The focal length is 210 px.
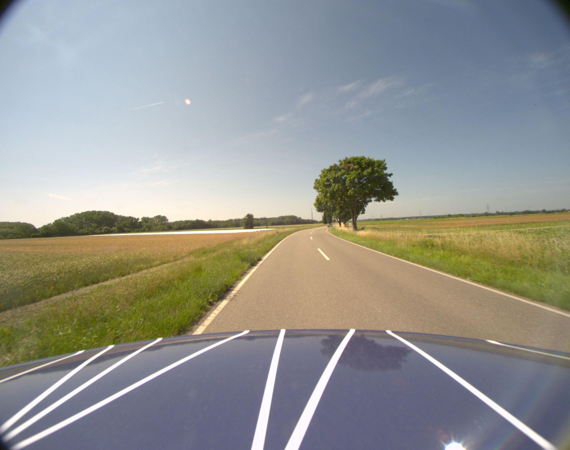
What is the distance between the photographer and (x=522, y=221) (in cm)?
4746

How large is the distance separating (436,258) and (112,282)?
1385 centimetres

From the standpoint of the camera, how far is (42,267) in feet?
35.5

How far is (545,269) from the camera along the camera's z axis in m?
5.17

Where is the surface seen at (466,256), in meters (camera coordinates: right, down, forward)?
(6.60, 1.16, 7.50)

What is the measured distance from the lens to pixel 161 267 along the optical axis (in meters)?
12.5

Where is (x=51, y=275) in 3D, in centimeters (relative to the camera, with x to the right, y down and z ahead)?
(-909, 197, 793)

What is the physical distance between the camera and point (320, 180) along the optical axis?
2771 cm

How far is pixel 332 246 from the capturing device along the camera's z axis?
14429mm

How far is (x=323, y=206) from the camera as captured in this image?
2315 inches

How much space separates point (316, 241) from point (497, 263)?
1324 cm

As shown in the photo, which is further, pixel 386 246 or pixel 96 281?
pixel 386 246

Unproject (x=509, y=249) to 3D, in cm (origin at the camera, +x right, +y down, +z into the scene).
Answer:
(681, 73, 625)

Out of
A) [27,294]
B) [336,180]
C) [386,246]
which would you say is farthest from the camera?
[336,180]

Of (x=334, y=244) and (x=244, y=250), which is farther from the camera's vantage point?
(x=334, y=244)

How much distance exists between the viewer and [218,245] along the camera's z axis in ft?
74.8

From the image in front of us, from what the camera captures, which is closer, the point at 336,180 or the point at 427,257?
the point at 427,257

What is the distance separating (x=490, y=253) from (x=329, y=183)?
2152 centimetres

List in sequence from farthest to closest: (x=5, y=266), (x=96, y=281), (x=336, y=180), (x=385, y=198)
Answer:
(x=385, y=198), (x=336, y=180), (x=5, y=266), (x=96, y=281)

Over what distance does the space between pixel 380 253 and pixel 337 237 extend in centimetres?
1313

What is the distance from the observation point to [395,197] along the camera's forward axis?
27.5 meters

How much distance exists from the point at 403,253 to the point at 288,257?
5.14 meters

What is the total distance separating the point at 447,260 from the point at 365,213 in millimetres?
24703
